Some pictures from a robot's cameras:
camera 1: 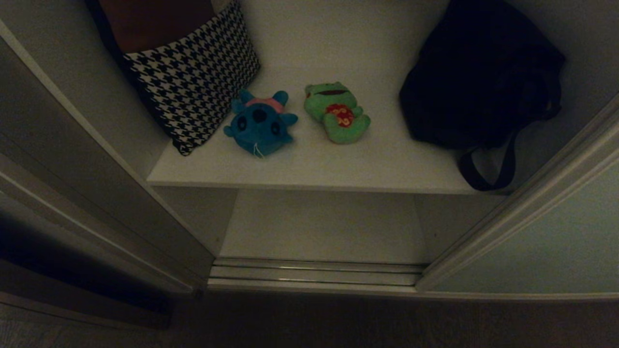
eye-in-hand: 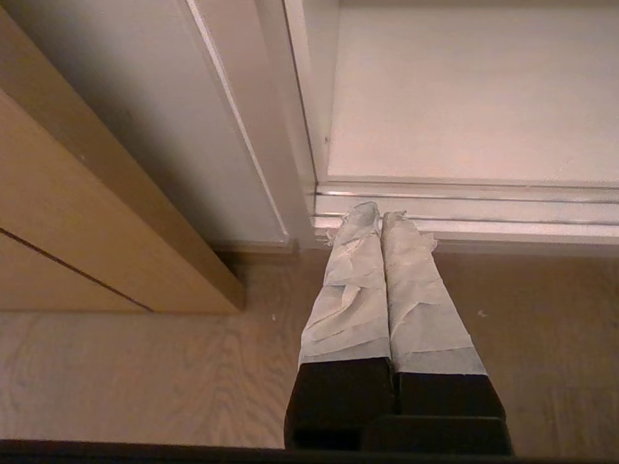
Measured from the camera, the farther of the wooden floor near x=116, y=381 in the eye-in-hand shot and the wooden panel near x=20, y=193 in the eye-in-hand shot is the wooden floor.
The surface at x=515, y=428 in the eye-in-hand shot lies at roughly 24.2 inches from the camera.
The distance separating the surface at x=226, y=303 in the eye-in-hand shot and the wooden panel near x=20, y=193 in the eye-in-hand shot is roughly 13.7 inches.
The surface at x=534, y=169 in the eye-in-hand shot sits 27.9 inches from the camera.
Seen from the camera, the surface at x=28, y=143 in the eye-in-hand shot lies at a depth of 11.8 inches.
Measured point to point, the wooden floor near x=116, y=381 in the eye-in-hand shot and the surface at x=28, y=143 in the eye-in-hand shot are 21.2 inches apart.
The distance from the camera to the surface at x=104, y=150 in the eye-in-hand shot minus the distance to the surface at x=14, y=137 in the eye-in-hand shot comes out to 1.9 inches.
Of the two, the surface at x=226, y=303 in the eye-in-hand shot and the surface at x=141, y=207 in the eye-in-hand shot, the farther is the surface at x=226, y=303 in the eye-in-hand shot.
